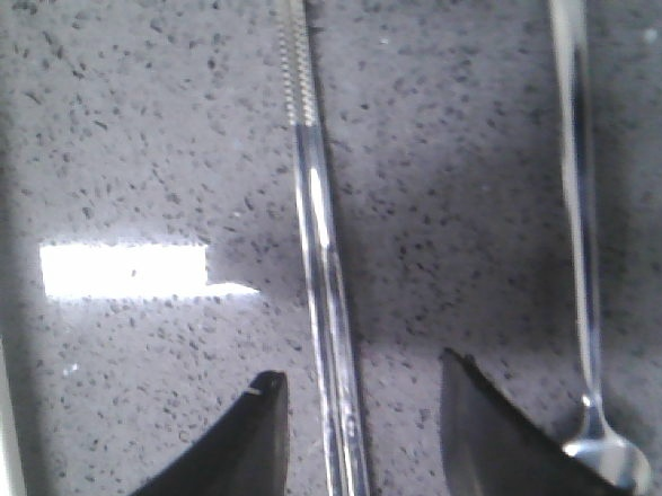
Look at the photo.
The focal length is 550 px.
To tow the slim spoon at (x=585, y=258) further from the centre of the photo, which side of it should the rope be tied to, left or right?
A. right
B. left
A
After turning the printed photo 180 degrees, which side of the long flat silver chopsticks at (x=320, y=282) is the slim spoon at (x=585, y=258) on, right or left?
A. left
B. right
A
